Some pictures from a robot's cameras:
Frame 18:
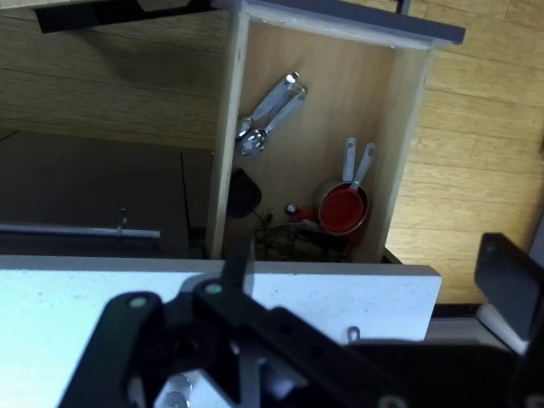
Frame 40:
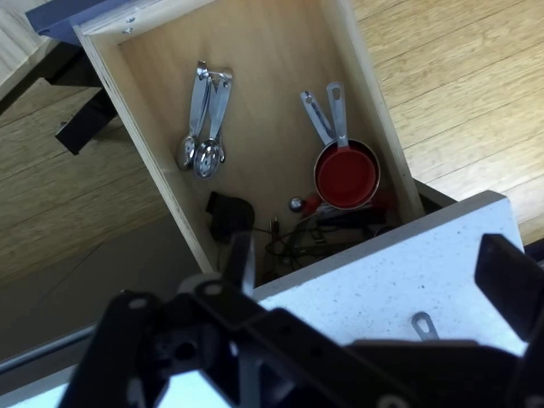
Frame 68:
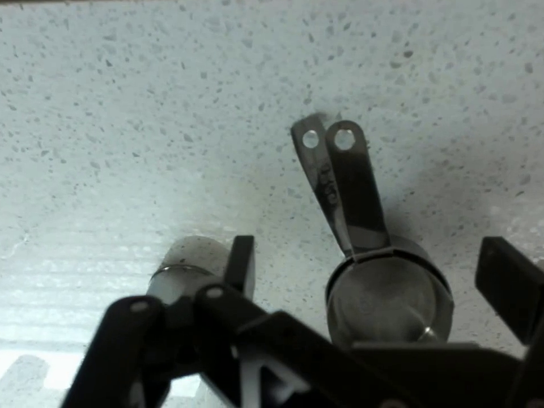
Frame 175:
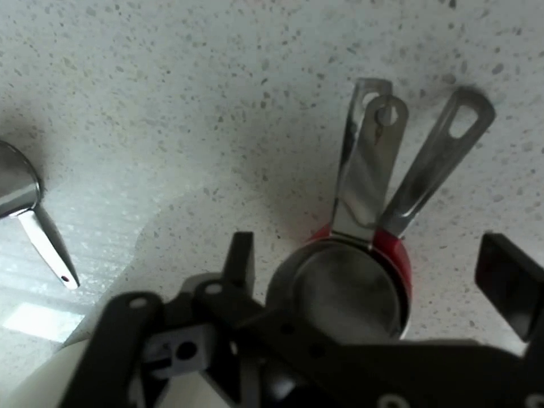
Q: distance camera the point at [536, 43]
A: 0.16 metres
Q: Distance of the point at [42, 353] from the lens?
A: 0.40 metres
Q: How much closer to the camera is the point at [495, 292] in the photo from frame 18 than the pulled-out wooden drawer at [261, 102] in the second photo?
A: 0.40 metres
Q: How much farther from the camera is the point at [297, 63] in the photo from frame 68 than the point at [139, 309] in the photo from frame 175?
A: 0.07 metres
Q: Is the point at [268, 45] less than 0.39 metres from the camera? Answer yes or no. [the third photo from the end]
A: No
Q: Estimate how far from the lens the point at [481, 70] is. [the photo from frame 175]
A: 0.17 metres
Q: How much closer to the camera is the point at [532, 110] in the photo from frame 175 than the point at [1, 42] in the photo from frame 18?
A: 1.07 metres
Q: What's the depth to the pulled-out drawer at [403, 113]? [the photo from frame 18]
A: 0.62 metres
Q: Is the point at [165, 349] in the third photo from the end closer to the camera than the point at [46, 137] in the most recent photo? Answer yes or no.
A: Yes
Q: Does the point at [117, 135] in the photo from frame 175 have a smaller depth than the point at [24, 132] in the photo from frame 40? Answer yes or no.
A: Yes
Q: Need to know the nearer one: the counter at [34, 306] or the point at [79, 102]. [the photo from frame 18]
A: The counter at [34, 306]
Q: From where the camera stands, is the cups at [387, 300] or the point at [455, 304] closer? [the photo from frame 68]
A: The cups at [387, 300]
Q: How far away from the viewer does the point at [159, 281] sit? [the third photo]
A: 0.25 metres
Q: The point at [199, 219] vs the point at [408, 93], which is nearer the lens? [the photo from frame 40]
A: The point at [199, 219]
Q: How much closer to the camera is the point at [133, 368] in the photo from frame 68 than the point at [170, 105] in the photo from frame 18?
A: 1.28 metres
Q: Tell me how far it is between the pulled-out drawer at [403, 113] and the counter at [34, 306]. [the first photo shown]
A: 0.55 metres
